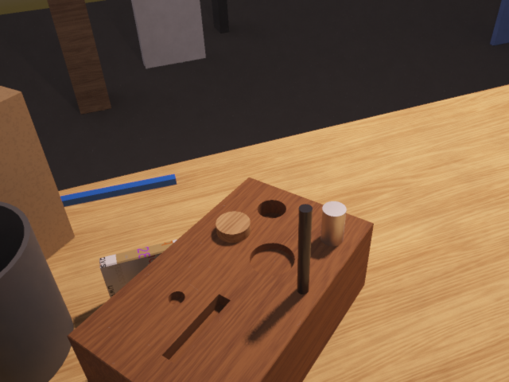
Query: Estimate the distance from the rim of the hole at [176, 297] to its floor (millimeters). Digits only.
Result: 5
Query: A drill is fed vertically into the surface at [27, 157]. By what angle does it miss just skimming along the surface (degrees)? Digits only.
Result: 0
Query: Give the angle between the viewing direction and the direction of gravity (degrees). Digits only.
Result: 53
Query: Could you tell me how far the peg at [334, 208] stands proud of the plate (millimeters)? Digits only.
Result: 23
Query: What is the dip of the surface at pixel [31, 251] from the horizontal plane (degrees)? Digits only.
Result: 90
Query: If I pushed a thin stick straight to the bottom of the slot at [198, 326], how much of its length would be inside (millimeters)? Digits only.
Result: 8
